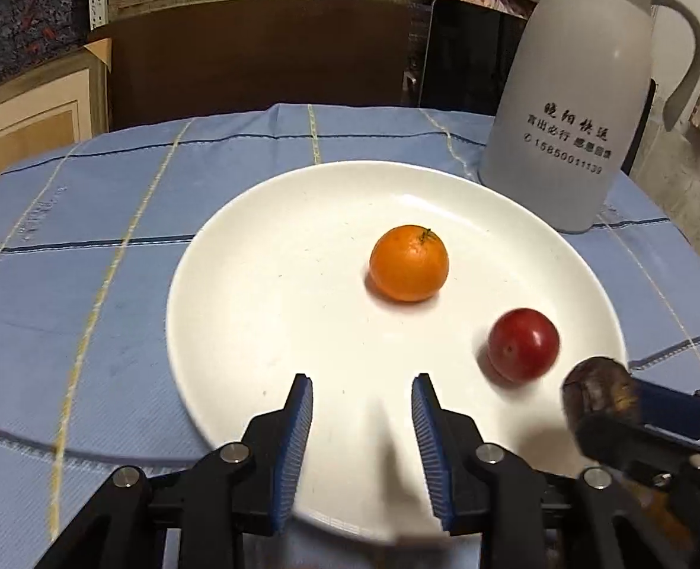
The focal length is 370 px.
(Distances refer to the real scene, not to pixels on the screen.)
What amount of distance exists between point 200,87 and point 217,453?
1.013 m

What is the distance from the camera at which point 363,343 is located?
0.642 feet

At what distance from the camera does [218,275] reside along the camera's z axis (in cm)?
19.6

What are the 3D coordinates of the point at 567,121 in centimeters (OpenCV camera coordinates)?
(17.9, -13.8, 24.3)

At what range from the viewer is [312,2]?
0.745 metres

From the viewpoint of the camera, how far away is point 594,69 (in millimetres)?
206

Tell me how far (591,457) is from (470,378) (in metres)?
0.089

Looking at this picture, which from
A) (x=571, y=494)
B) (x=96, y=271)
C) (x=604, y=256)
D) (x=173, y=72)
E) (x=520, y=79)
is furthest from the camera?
(x=173, y=72)

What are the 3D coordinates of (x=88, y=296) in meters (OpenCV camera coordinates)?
(-0.179, 0.006, 0.203)

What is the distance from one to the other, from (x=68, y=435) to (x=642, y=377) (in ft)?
1.199

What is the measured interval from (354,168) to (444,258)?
0.369 feet

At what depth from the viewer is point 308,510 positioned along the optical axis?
0.106 metres

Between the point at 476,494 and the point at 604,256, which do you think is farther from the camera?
the point at 604,256

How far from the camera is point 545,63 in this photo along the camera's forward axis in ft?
0.760

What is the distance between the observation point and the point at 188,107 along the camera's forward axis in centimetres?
84.8

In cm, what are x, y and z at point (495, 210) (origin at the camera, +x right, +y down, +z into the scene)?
(11.3, -5.8, 26.3)

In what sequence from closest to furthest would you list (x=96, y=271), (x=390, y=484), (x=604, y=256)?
(x=390, y=484) < (x=96, y=271) < (x=604, y=256)

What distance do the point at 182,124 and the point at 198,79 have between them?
1.895ft

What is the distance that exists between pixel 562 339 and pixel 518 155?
0.179 metres

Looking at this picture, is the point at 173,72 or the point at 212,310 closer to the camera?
the point at 212,310

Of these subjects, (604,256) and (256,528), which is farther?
(604,256)

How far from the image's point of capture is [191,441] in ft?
0.494

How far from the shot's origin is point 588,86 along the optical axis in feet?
0.708
